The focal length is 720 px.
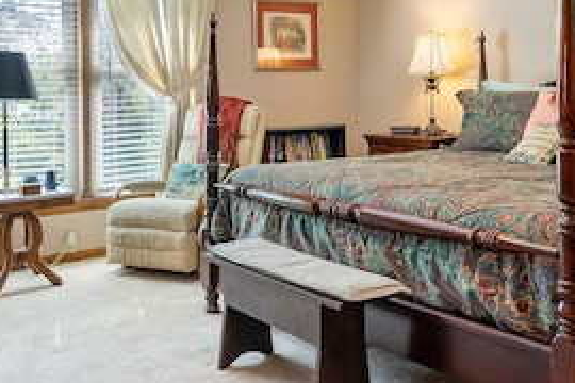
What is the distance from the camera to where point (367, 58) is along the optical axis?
617 centimetres

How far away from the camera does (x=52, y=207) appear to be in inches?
179

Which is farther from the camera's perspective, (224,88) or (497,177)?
(224,88)

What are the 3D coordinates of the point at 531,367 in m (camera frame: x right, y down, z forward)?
(0.75, 0.53, 2.25)

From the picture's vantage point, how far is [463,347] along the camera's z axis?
2.49 m

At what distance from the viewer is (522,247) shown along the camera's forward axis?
2198 millimetres

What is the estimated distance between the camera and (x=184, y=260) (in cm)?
449

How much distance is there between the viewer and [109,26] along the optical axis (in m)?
4.91

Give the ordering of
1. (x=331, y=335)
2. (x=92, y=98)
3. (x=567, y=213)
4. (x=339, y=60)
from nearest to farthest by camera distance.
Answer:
(x=567, y=213)
(x=331, y=335)
(x=92, y=98)
(x=339, y=60)

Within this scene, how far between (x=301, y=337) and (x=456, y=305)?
1.89ft

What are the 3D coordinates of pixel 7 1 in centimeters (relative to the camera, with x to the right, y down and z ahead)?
(-181, -124, 463)

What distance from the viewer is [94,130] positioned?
16.6 feet

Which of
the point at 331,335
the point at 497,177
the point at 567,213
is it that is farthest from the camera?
the point at 497,177

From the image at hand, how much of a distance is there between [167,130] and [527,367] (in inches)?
139

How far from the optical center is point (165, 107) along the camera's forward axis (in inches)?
209

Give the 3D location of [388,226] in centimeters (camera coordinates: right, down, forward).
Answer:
(37, 12, 265)

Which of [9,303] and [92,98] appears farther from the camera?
[92,98]

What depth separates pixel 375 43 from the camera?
6061mm

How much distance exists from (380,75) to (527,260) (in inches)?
157

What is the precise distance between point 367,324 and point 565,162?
1.13 m

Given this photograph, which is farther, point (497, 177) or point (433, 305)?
point (497, 177)

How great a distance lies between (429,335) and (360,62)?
3.98 meters

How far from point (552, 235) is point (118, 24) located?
363cm
